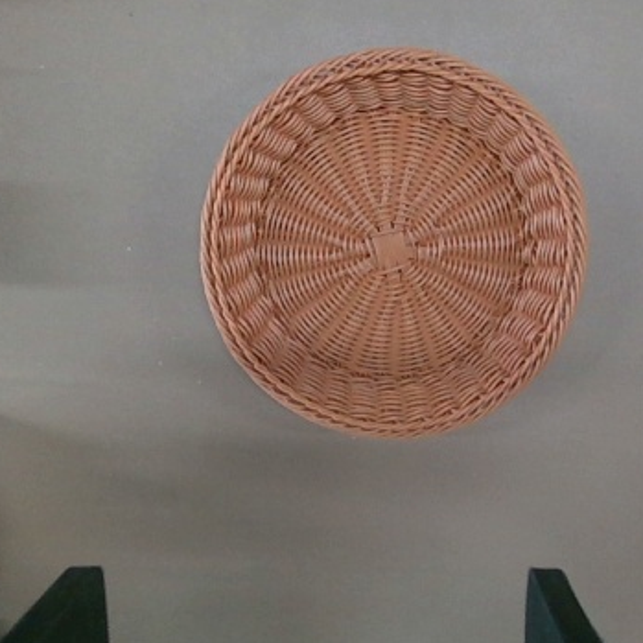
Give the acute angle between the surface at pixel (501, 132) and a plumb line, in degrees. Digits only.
29

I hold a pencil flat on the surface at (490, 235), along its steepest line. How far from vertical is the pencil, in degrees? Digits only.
89

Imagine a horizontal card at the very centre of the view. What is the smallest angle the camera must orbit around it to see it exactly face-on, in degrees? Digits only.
11

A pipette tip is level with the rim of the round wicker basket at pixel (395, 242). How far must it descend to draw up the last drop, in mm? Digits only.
45

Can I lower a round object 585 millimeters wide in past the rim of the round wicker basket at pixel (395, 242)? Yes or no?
no

